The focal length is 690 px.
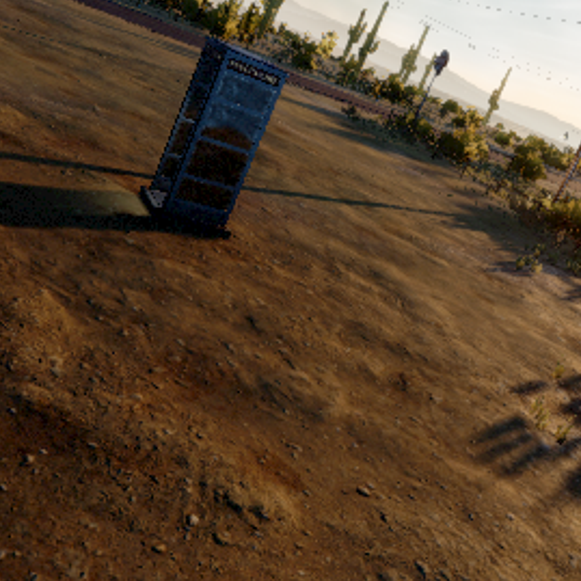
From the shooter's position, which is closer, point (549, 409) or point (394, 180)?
point (549, 409)

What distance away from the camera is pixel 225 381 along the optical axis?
23.2 feet

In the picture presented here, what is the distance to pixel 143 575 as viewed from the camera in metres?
4.57

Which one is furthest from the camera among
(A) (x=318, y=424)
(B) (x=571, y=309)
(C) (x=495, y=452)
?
(B) (x=571, y=309)

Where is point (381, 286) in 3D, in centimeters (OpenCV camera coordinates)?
(159, -12, 1177)

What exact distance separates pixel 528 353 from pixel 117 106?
10.7 metres

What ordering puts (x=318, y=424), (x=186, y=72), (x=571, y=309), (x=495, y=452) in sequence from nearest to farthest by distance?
(x=318, y=424), (x=495, y=452), (x=571, y=309), (x=186, y=72)

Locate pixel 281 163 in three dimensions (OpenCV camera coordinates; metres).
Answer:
(-0.16, -3.33, 17.55)

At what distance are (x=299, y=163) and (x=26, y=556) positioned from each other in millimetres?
14999

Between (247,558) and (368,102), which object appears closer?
(247,558)

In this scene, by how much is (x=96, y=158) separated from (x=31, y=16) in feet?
46.6

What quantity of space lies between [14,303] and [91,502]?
2596 millimetres

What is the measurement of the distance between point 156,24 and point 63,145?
25.9 meters

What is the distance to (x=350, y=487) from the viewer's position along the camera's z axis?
20.6ft

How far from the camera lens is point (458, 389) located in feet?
29.6

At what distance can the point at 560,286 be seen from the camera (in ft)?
57.2

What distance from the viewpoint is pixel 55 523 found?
15.4 feet

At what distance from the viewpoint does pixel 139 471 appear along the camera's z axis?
212 inches

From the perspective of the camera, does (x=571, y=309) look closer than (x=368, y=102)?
Yes

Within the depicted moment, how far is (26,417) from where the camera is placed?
18.1 feet

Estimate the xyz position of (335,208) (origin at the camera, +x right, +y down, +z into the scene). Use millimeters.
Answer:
(1080, -1918, 15501)

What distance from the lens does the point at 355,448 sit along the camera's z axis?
22.6ft

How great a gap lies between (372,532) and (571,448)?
161 inches
